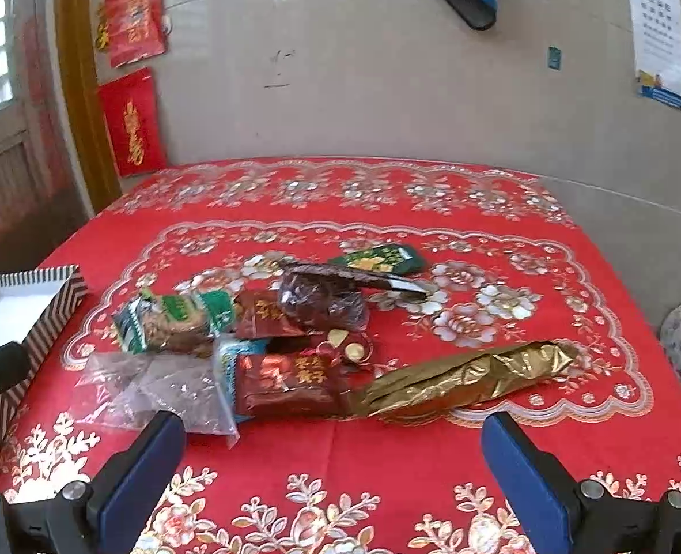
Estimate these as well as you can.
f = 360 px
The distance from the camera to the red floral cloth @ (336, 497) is eighteen centimetres.
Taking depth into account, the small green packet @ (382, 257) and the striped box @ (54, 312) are thirty-six centimetres apart.
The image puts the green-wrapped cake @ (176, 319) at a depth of twenty-five centimetres.
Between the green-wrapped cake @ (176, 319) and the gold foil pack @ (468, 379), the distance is twenty-two centimetres.
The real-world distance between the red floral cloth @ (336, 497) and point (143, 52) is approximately eighty-eight centimetres.
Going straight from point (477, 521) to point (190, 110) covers eighty-four centimetres.
